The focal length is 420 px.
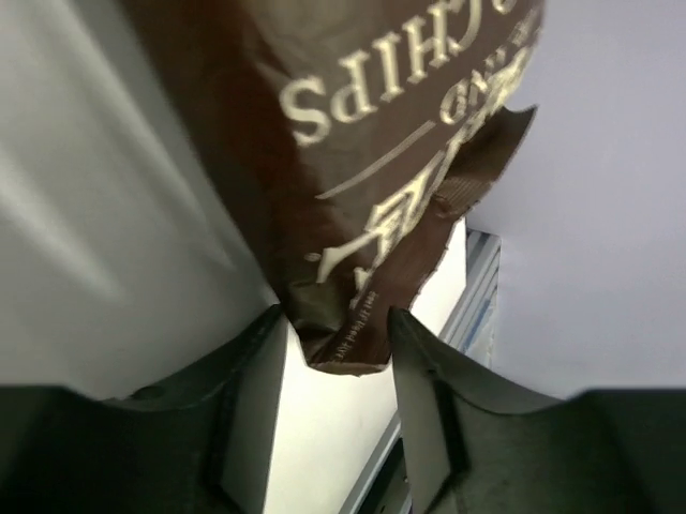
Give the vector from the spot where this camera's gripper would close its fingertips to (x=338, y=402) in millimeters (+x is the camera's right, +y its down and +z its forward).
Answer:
(-1, 52, 62)

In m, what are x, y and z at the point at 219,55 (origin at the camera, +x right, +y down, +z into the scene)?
(-0.019, -0.031, 0.063)

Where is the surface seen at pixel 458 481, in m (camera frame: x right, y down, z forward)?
(0.018, 0.035, 0.065)

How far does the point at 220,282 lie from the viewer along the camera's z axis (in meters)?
0.12

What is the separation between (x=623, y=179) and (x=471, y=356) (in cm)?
22.1

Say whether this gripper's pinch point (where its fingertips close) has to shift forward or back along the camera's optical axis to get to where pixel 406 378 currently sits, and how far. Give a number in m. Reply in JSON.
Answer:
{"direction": "back", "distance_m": 0.042}

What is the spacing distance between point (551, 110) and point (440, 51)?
25.6 centimetres

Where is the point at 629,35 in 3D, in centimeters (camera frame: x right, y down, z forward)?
(16.8, -13.2, 24.3)

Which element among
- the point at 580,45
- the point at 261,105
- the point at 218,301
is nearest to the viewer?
the point at 261,105

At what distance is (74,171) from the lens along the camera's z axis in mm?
82

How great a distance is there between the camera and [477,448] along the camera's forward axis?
0.178 ft

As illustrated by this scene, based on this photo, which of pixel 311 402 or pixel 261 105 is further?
pixel 311 402

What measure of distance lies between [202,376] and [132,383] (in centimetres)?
3.6

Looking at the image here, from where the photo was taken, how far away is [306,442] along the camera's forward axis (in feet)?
0.64

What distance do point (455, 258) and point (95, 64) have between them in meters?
0.27

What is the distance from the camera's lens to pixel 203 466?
0.197 ft

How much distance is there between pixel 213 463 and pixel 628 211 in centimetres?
35.7

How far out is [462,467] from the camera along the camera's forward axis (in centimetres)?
6.1

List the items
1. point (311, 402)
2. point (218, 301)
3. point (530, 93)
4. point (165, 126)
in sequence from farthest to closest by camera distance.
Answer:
point (530, 93), point (311, 402), point (218, 301), point (165, 126)

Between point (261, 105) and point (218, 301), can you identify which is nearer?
point (261, 105)

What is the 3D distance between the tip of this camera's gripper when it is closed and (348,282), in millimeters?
40

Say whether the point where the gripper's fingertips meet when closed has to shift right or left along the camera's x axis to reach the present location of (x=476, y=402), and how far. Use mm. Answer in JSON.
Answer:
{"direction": "right", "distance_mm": 23}

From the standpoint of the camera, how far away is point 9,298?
79mm

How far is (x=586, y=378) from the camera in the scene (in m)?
0.50

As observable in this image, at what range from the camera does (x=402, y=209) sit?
0.357 ft

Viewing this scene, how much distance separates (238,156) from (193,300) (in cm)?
5.3

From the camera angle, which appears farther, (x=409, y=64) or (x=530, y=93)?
(x=530, y=93)
